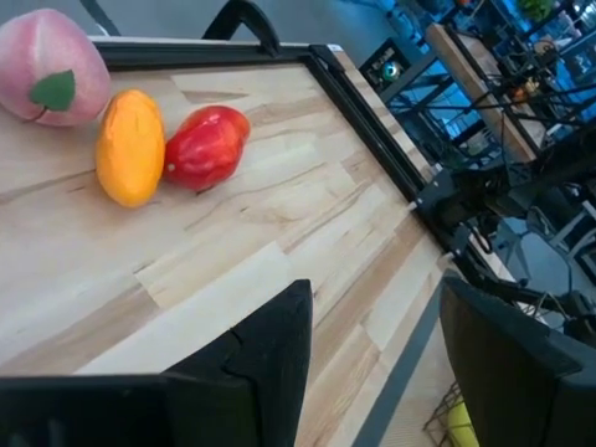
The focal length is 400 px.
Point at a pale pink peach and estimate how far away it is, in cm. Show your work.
Position in the image: (39, 45)
Opposite edges: (9, 109), (85, 34)
Apparent size = √((85 - 9)² + (109 - 34)²) = 107 px
Real size ≈ 7.7 cm
Distance from the camera = focal length × real size / apparent size = 400 × 7.7 / 107 = 28.8 cm
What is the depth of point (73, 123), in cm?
31.2
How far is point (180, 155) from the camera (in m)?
0.352
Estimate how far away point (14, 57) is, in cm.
27.2
